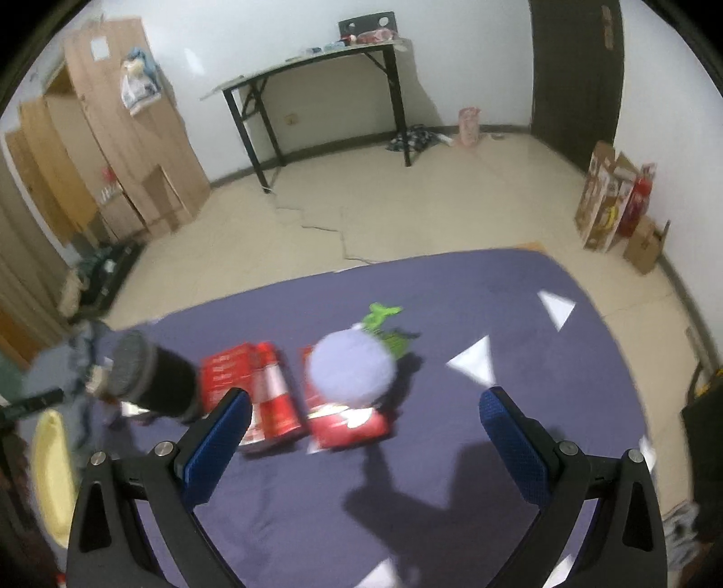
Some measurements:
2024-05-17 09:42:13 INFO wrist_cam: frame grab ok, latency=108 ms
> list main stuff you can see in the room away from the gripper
folding table, wooden cabinet, dark door, cardboard boxes, bin
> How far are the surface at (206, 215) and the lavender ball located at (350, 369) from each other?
I get 1.70 m.
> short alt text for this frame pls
Gripper over a cluttered purple tabletop
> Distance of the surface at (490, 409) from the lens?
Depth: 0.10 m.
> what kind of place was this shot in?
It's an indoor room with white walls and a pale tiled floor.
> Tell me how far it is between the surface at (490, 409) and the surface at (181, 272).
About 1.45 m.
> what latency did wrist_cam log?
108 ms
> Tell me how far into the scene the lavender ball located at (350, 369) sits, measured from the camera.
The camera is 0.19 m from the lavender ball located at (350, 369).
